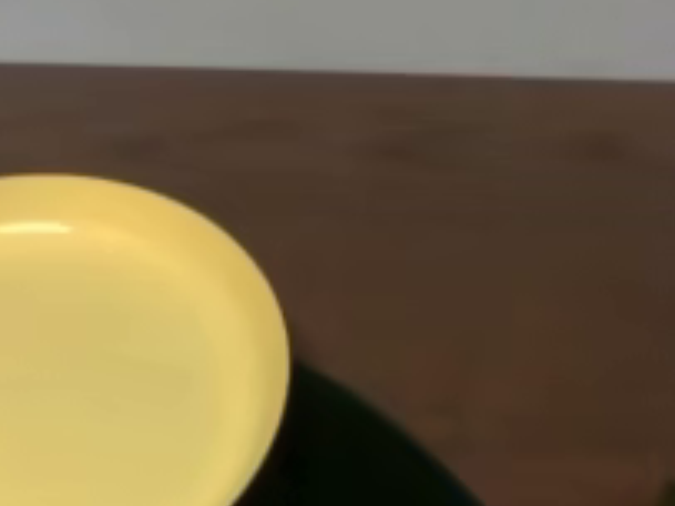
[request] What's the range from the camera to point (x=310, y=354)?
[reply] 39.3 centimetres
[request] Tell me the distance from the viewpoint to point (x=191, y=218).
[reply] 37.5 centimetres
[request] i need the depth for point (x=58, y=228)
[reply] 38.5 centimetres
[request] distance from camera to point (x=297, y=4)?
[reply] 57.1 centimetres
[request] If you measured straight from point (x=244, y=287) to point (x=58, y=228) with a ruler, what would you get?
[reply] 7.8 centimetres
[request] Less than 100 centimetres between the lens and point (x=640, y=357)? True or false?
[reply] true
